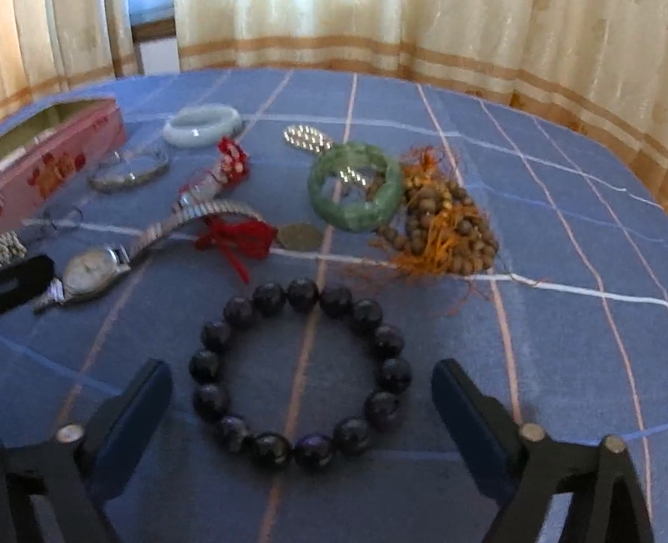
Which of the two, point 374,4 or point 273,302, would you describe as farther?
point 374,4

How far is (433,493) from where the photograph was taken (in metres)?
0.092

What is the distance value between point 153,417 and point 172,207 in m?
0.141

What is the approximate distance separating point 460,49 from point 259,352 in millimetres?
815

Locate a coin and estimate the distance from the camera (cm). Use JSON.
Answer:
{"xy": [299, 237], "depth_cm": 17.6}

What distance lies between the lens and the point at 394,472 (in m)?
0.097

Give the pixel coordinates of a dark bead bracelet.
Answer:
(301, 373)

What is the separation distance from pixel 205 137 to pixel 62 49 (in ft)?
2.789

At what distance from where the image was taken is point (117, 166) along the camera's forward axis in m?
0.224

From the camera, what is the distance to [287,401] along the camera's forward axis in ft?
0.373

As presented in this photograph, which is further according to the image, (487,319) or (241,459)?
(487,319)

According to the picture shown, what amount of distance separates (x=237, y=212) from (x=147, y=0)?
1050 mm

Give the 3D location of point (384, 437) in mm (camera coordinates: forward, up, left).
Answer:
(106, -57, -19)

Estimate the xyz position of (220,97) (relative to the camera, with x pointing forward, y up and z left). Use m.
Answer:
(0.339, 0.204, 0.128)

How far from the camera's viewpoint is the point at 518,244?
18.7cm

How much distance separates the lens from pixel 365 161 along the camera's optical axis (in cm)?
20.8

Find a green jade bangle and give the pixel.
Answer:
(356, 191)

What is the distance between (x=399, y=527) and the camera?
8.4 centimetres

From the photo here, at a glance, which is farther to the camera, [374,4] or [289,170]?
[374,4]

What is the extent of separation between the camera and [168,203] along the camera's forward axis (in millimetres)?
190
